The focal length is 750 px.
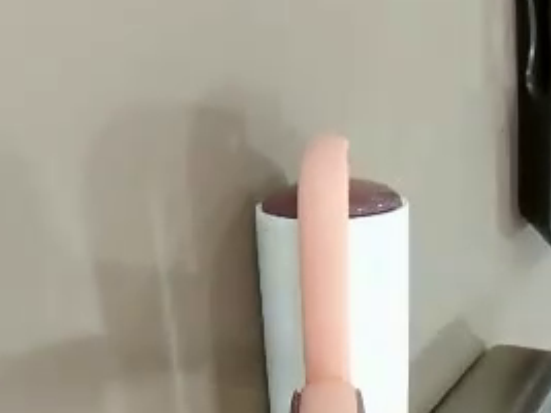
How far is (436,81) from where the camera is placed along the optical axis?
0.334 m

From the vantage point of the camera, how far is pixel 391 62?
0.297 metres

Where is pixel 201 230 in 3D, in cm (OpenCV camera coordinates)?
(-2.1, 0.6, 21.2)

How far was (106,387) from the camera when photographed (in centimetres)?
18.4

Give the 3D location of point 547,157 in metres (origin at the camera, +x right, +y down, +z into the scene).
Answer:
(0.160, -0.032, 0.425)

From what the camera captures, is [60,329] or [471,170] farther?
[471,170]

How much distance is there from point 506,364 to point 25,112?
0.312m

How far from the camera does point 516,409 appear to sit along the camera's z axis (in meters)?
0.338

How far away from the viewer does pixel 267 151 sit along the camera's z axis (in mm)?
235

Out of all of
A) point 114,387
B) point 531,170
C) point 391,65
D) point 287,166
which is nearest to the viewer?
point 114,387

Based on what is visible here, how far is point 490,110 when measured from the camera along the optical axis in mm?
396

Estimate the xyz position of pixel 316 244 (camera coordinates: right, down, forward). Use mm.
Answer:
(9, 8, 165)

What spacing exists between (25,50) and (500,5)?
31.1 centimetres

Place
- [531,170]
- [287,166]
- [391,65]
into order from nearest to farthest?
[287,166]
[391,65]
[531,170]

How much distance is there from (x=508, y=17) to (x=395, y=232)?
0.262m

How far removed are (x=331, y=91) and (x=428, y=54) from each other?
84mm

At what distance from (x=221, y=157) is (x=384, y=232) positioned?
2.11 inches

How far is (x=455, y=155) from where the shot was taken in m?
0.360

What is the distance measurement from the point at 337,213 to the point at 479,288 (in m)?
0.261

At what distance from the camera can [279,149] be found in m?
0.240

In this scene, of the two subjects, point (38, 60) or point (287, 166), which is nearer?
point (38, 60)

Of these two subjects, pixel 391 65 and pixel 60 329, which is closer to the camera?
pixel 60 329

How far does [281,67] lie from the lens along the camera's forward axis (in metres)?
0.239
